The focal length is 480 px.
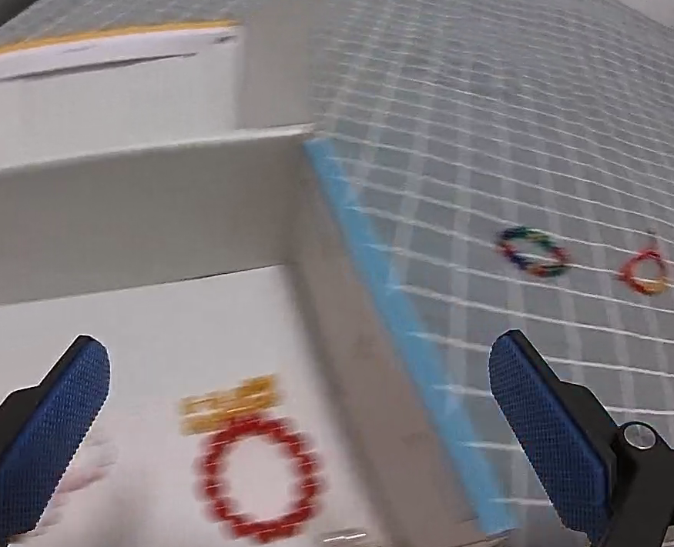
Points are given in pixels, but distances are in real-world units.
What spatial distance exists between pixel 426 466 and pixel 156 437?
0.16 metres

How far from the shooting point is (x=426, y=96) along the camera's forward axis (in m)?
0.57

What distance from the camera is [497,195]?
0.45 metres

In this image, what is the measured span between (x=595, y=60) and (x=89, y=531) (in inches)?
40.12

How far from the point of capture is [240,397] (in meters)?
0.28

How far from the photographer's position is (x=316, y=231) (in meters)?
0.28

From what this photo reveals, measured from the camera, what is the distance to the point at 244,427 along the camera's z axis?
0.26 m

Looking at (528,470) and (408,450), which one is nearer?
(408,450)

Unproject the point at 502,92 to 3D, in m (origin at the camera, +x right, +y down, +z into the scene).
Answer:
(0.242, -0.251, 0.613)

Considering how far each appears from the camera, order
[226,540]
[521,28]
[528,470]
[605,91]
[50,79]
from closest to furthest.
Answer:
[226,540], [528,470], [50,79], [605,91], [521,28]

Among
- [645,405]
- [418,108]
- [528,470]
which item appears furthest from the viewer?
[418,108]

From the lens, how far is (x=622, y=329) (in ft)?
1.16

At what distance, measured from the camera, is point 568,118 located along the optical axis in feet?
1.99

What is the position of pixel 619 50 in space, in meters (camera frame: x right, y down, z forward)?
(0.620, -0.449, 0.800)

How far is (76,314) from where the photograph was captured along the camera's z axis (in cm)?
28.9

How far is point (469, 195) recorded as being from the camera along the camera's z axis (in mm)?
444

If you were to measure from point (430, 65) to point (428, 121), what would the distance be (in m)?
0.17

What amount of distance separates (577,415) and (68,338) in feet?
0.98

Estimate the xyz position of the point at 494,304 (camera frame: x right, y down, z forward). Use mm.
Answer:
(124, 26, 357)

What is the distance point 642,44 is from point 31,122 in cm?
116.7

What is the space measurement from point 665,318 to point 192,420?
0.41 m

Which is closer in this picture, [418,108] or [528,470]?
[528,470]

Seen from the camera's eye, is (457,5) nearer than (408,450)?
No
